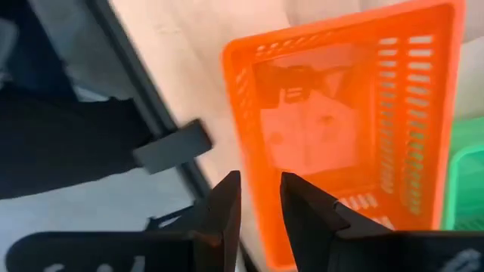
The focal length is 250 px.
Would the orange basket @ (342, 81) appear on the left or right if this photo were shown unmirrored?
right
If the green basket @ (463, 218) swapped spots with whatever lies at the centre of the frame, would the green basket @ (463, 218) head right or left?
left
